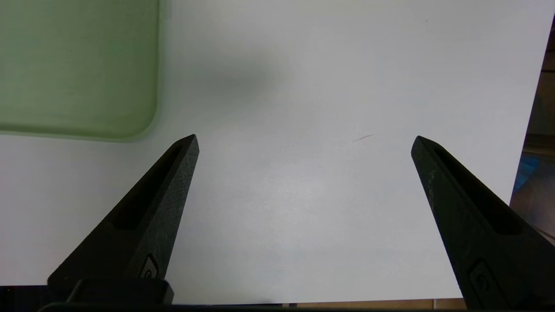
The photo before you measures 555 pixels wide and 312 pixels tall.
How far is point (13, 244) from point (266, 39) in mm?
296

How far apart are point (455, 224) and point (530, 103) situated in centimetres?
33.6

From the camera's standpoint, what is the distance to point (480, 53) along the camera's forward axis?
0.298 metres

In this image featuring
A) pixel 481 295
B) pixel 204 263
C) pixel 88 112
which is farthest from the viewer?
pixel 204 263

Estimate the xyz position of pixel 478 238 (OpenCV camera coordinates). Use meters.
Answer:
(0.054, 0.022, 0.075)

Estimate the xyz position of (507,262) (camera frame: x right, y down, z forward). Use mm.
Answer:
(53, 25, 65)

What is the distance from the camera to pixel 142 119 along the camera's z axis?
25.3 cm

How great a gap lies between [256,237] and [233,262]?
36 mm

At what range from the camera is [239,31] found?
256mm

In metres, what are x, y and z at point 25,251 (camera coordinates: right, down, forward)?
(-0.232, 0.085, 0.254)

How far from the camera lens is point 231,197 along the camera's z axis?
0.912ft

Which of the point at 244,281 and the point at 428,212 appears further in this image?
the point at 428,212

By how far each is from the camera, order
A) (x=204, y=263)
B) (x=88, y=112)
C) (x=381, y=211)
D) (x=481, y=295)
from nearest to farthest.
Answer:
(x=481, y=295), (x=88, y=112), (x=204, y=263), (x=381, y=211)

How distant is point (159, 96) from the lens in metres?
0.252

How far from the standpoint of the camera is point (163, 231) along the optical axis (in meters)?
0.084

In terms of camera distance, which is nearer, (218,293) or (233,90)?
(233,90)

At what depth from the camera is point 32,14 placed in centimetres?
22.6

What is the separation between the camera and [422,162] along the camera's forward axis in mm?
111

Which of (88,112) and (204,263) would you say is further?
(204,263)

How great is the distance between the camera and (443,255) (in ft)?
1.082

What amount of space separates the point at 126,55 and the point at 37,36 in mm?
69

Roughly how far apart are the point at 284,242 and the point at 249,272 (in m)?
0.048

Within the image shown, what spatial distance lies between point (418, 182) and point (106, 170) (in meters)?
0.316
